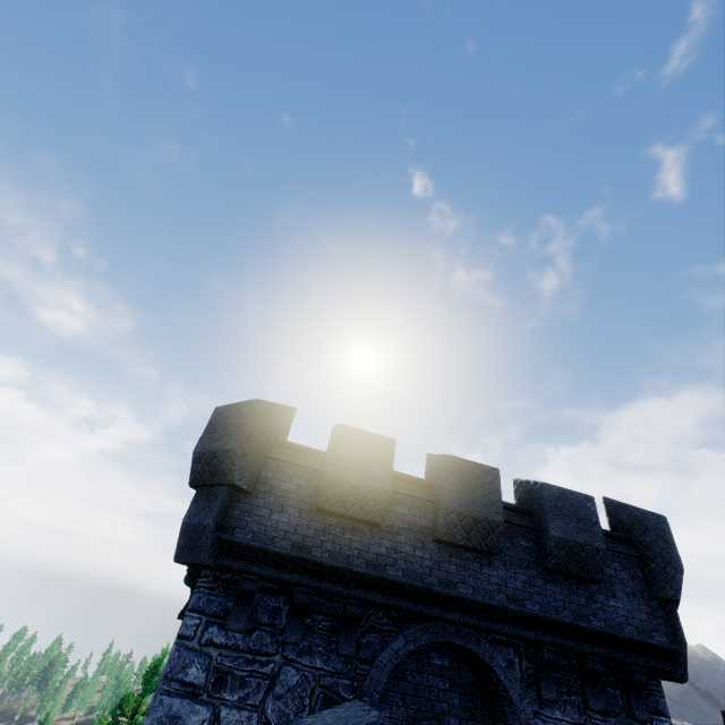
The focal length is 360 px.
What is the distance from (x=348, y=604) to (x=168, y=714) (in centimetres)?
308

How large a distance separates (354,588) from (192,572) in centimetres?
334

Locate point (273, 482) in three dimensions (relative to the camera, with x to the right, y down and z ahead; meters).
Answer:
(-1.82, 2.45, 7.44)

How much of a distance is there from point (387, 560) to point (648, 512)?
6887 mm

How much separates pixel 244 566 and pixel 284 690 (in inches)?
79.8

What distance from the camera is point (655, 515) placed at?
893 centimetres

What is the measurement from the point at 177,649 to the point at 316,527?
2896 mm

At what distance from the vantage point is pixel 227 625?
617 cm

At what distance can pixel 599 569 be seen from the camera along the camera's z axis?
784 cm

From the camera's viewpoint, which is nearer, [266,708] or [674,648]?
[266,708]

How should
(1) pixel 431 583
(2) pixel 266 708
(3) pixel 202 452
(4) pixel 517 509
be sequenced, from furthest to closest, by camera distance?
(4) pixel 517 509
(3) pixel 202 452
(1) pixel 431 583
(2) pixel 266 708

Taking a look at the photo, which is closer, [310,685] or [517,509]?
[310,685]

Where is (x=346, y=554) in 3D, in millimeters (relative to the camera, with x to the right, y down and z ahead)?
(-318, 3716, 7016)

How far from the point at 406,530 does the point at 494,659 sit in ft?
9.27

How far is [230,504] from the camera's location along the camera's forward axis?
6.98 metres

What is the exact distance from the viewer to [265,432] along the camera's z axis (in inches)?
307

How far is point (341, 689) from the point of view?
6.23 meters

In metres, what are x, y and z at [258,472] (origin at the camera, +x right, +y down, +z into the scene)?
(-2.12, 2.26, 7.42)

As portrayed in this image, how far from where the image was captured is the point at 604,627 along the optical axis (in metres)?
7.46

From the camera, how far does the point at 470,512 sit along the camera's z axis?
7.62 m

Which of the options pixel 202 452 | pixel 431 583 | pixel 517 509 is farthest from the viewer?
pixel 517 509

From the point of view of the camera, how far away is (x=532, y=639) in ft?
23.3
